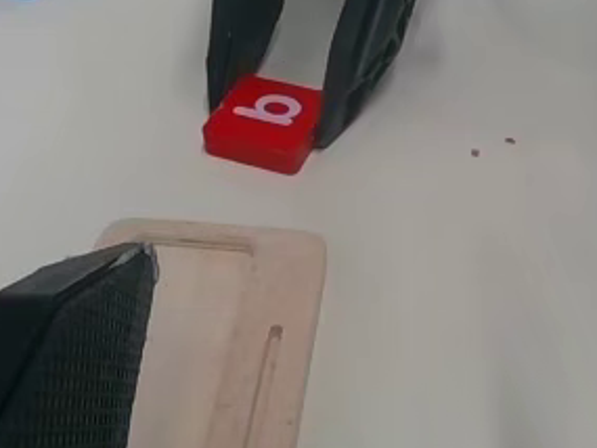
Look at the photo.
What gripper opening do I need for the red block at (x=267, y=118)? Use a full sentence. A grasp on the red block at (x=267, y=118) requires a jaw opening of about 3.2 centimeters.
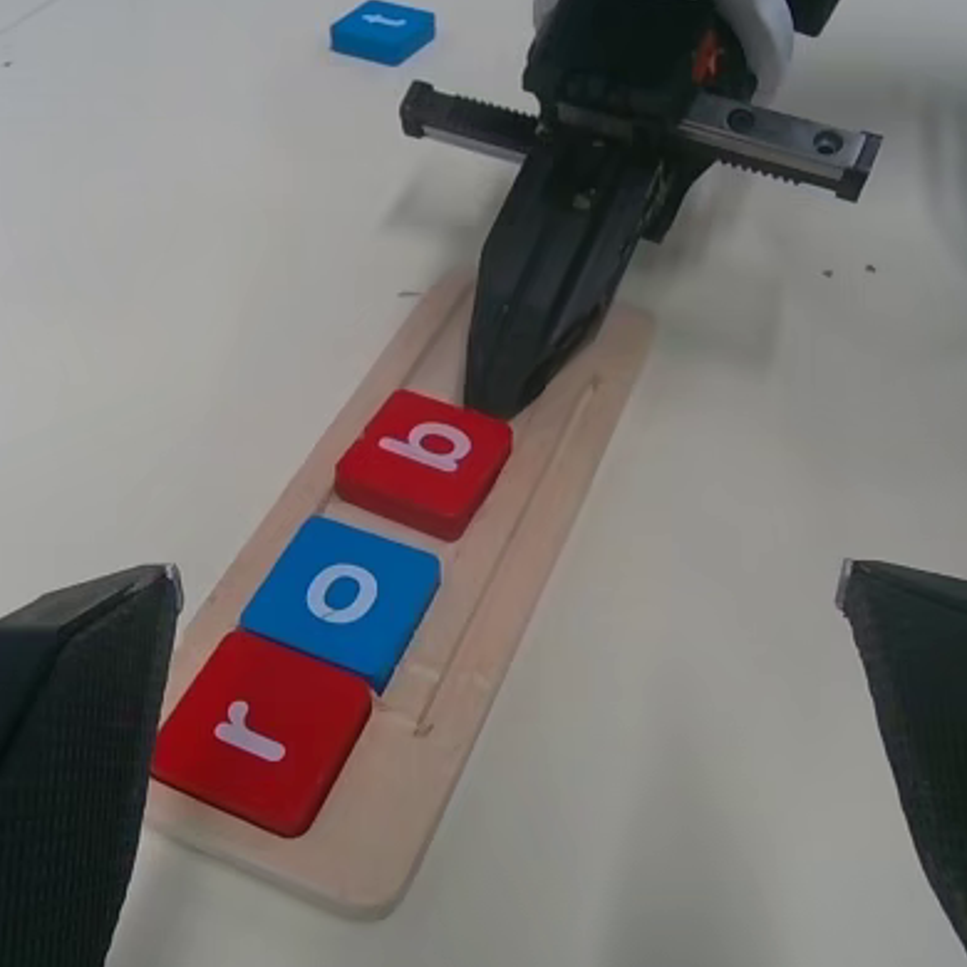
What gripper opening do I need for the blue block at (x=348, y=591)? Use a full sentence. A grasp on the blue block at (x=348, y=591) requires a jaw opening of about 3.1 centimeters.
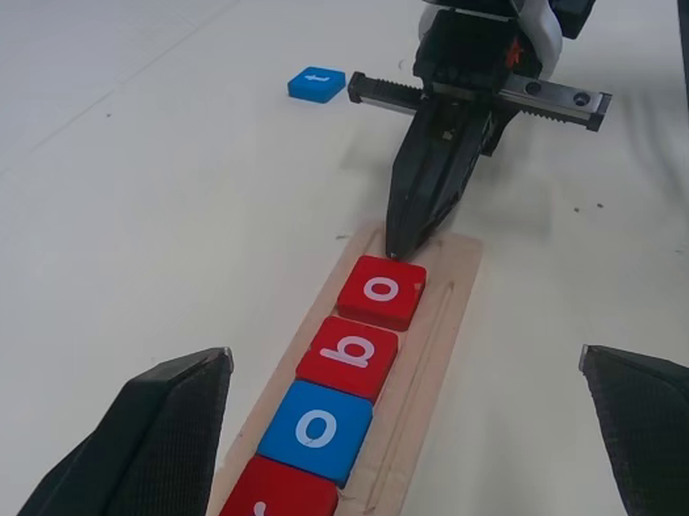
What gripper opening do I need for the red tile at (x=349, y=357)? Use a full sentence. A grasp on the red tile at (x=349, y=357) requires a jaw opening of about 3.1 centimeters.
